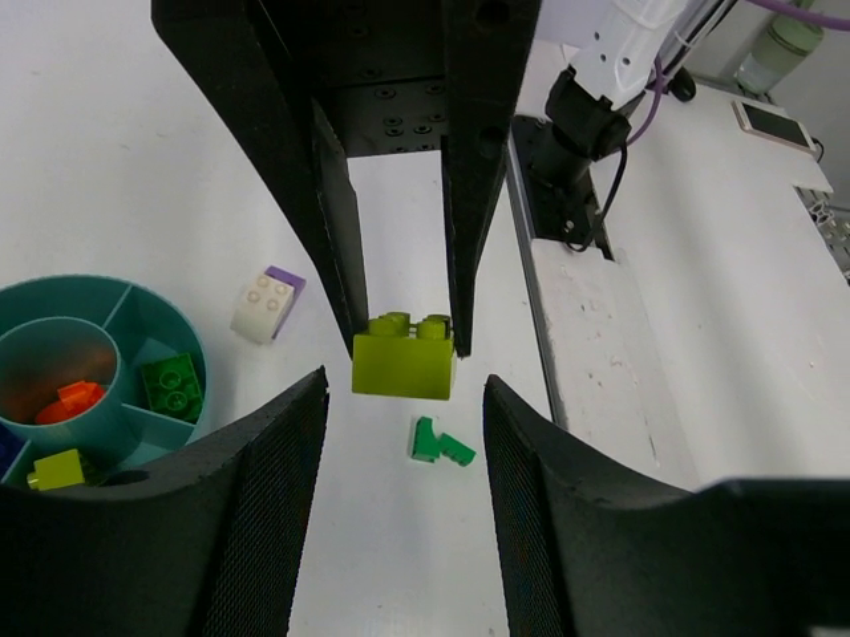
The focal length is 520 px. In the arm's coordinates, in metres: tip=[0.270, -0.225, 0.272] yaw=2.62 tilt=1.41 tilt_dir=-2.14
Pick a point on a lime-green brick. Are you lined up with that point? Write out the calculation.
Lime-green brick: pixel (403, 358)
Going straight down, the gripper lands at: (392, 400)
Error right in the image ≈ 0.001 m
Error up in the image ≈ 0.012 m
Image right, in the arm's axes = (cos(yaw), sin(yaw)) = (cos(2.62), sin(2.62)) = (-0.867, 0.498)
Image up, in the arm's axes = (-sin(yaw), cos(yaw)) = (-0.498, -0.867)
Move = error right * image right + error up * image up = 0.001 * (-0.867, 0.498) + 0.012 * (-0.498, -0.867) = (-0.007, -0.010) m
New position = tip + move = (0.270, -0.225) + (-0.007, -0.010) = (0.263, -0.235) m
Length of the move = sqrt((-0.007)^2 + (-0.010)^2) = 0.012 m
Lined up (within 0.02 m)? 0.012 < 0.02, so yes
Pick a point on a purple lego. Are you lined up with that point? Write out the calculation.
Purple lego: pixel (275, 272)
Going straight down, the gripper lands at: (392, 400)
Error right in the image ≈ -0.059 m
Error up in the image ≈ 0.198 m
Image right, in the arm's axes = (cos(yaw), sin(yaw)) = (cos(2.62), sin(2.62)) = (-0.867, 0.498)
Image up, in the arm's axes = (-sin(yaw), cos(yaw)) = (-0.498, -0.867)
Move = error right * image right + error up * image up = -0.059 * (-0.867, 0.498) + 0.198 * (-0.498, -0.867) = (-0.047, -0.201) m
New position = tip + move = (0.270, -0.225) + (-0.047, -0.201) = (0.223, -0.426) m
Length of the move = sqrt((-0.047)^2 + (-0.201)^2) = 0.206 m
Lined up (within 0.02 m)? 0.206 >= 0.02, so no
